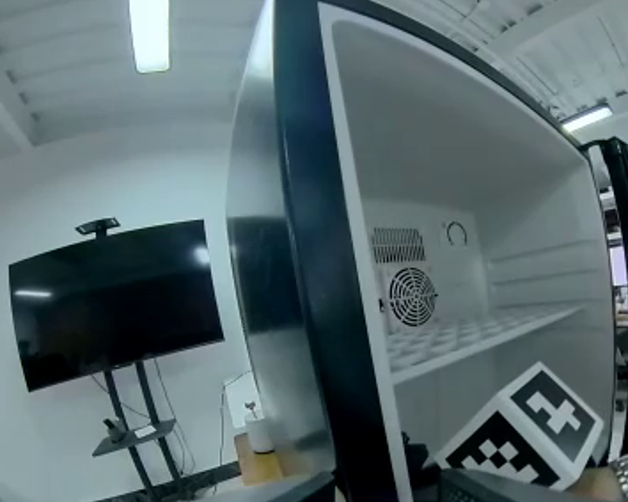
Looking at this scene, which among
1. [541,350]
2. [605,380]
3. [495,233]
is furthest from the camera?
[495,233]

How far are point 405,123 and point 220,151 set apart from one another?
2367 mm

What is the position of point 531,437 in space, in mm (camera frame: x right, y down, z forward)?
(106, 88, 82)

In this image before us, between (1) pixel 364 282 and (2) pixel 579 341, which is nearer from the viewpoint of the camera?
(1) pixel 364 282

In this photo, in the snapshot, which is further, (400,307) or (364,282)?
(400,307)

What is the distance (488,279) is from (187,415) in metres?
2.004

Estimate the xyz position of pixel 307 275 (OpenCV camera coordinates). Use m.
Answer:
(-0.002, 0.009, 0.101)

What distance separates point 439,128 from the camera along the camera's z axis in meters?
0.225

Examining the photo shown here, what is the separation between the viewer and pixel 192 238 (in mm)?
1600

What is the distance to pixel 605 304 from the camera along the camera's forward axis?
0.708 feet

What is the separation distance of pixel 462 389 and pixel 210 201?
2184mm

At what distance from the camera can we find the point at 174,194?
210.4 centimetres

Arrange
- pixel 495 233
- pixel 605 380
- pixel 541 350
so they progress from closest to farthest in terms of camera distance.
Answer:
pixel 605 380
pixel 541 350
pixel 495 233

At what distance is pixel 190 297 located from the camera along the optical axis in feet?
4.932

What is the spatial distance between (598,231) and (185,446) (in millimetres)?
2283

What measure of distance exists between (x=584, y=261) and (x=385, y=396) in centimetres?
36.9

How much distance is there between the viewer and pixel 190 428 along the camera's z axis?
62.29 inches

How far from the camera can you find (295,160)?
10.2 cm

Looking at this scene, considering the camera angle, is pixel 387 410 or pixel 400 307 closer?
pixel 387 410

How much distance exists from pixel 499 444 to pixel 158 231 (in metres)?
1.786

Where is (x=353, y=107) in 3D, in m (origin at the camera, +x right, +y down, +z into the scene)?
(0.025, -0.107, 0.198)

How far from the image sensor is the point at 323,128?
10.7 centimetres

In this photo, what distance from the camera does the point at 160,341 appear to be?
1.391 metres
